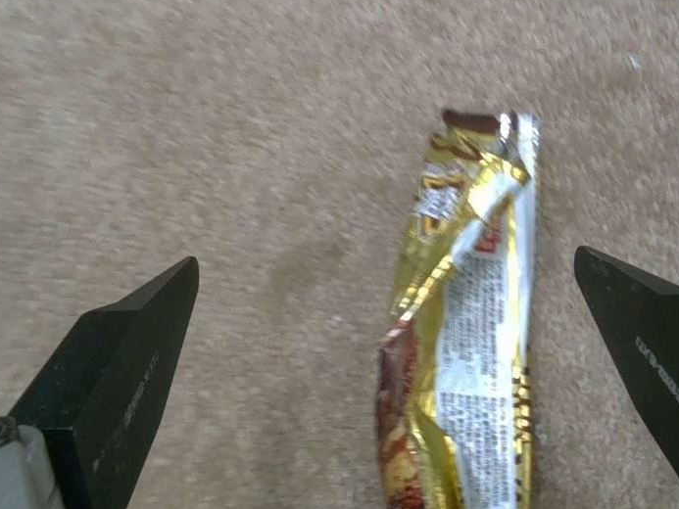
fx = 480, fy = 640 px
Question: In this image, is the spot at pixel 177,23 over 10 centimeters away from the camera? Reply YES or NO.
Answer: YES

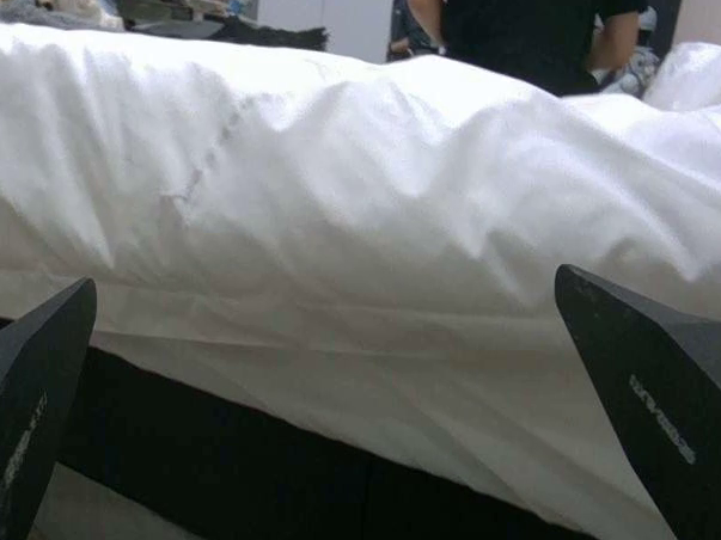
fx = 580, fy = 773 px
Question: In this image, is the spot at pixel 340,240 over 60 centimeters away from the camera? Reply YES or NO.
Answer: NO

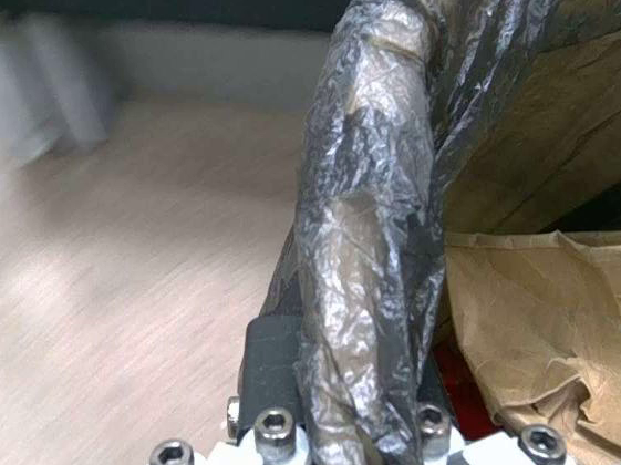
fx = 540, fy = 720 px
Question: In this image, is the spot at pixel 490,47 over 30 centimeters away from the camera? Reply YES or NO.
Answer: NO

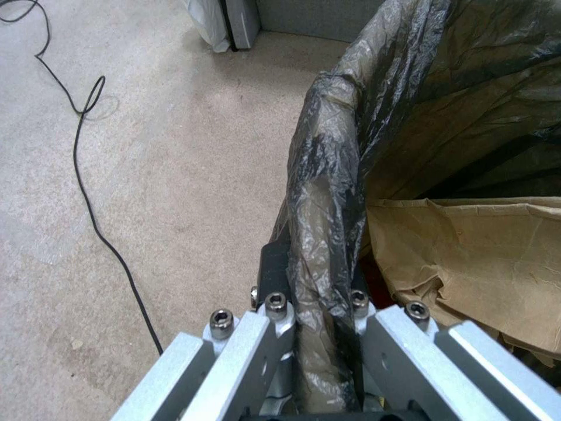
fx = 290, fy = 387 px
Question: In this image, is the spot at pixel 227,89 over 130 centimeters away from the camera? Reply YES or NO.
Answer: NO

